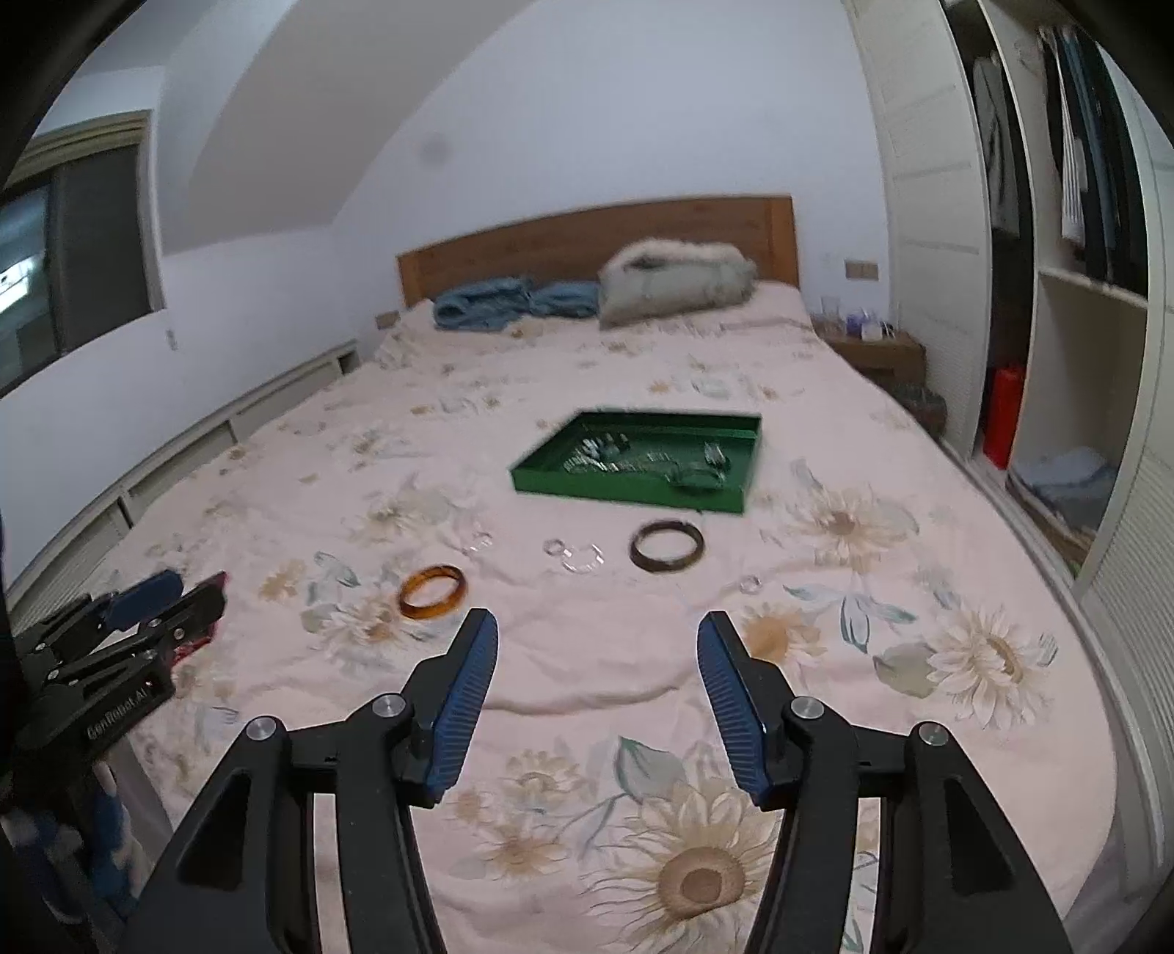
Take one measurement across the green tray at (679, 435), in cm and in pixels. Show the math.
Real size ≈ 31.0 cm
Edges: (532, 450), (753, 464)
Size in the image = √((753 - 532)² + (464 - 450)²) = 221 px
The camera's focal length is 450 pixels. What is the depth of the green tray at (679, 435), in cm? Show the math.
Depth = focal length · real size / size in the image = 450 · 31.0 / 221 = 63.1 cm
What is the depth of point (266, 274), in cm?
155.1
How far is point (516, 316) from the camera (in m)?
1.64
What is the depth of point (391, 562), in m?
0.49
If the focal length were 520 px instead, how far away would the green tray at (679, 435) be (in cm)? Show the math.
Depth = focal length · real size / size in the image = 520 · 31.0 / 221 = 72.9 cm
